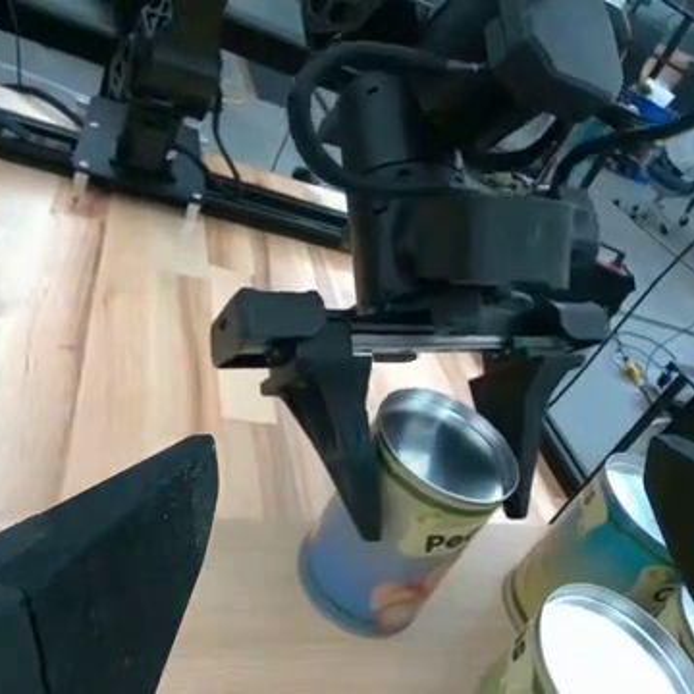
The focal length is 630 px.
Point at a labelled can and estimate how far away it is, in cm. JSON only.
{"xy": [450, 471], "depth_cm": 25.9}
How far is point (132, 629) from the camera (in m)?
0.077
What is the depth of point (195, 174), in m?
0.671
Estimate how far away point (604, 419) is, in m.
2.788
